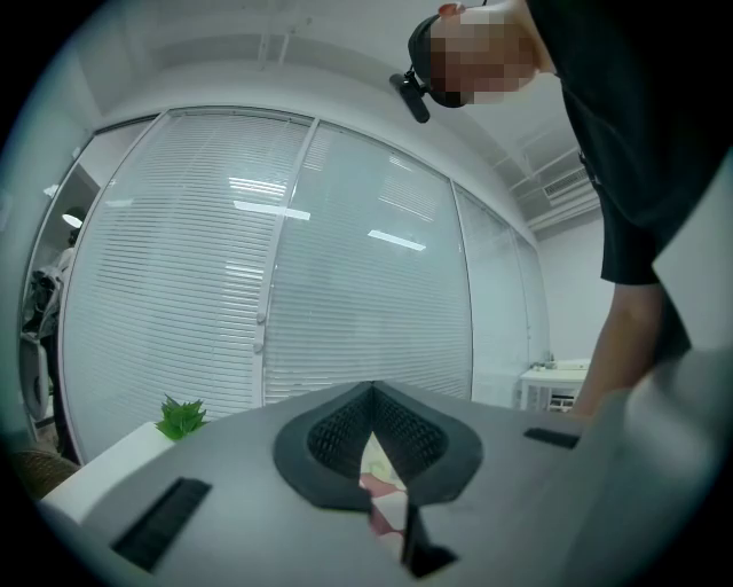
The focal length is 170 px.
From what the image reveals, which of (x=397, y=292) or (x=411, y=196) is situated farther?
(x=411, y=196)

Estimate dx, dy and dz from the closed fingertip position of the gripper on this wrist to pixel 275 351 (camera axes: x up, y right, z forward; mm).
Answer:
(-149, -340, 449)

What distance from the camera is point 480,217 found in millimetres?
1340

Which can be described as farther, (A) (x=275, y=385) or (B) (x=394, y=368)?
(B) (x=394, y=368)

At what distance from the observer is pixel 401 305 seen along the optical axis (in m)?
0.804

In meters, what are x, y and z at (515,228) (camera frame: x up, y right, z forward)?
(0.851, 1.895, 1.745)

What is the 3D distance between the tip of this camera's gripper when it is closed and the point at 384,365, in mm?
660

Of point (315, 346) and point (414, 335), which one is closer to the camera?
point (315, 346)

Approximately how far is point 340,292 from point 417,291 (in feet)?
1.303

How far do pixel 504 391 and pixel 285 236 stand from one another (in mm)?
1906

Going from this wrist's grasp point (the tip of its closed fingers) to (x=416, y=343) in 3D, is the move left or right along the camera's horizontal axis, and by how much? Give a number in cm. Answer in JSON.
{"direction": "right", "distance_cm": 22.5}

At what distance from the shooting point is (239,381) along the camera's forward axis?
1.593 feet

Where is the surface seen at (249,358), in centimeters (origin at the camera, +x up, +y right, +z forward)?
(-22.1, -41.5, 51.3)

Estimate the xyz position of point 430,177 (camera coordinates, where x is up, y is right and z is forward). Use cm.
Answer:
(88.3, 46.2, 110.9)

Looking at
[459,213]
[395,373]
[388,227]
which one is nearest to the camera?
[395,373]

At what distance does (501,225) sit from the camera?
1.536m

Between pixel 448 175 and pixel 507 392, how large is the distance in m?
1.956

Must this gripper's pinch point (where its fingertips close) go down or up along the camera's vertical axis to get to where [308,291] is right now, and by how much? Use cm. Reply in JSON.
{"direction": "up", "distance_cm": 6.5}

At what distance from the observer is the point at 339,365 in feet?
2.103

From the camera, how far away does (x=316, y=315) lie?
2.099 ft

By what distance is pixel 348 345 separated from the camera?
0.670 m

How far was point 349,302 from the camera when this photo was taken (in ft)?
2.307

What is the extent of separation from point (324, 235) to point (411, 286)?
477 mm

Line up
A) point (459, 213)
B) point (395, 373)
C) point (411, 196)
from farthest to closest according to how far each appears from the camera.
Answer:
point (459, 213) → point (411, 196) → point (395, 373)

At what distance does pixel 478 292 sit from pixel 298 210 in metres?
1.222

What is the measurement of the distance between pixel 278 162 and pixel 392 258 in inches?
29.50

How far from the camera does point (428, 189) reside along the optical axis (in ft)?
3.497
